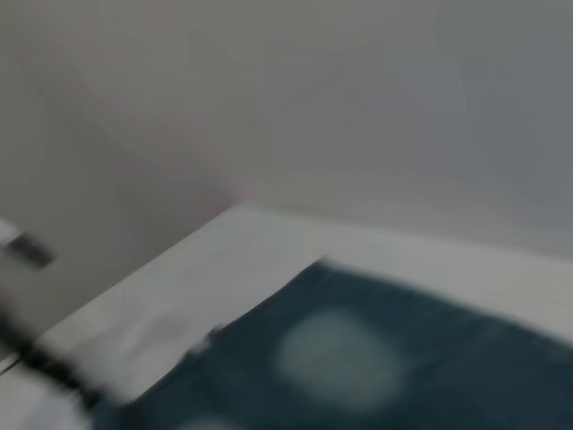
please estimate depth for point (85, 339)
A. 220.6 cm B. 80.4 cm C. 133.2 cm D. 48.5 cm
B
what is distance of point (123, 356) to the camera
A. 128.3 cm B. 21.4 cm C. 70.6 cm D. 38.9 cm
C
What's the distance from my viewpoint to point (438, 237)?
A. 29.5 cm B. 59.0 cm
B
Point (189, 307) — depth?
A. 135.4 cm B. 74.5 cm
B
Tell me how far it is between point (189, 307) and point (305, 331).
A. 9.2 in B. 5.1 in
A
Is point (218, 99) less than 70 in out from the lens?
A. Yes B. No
A
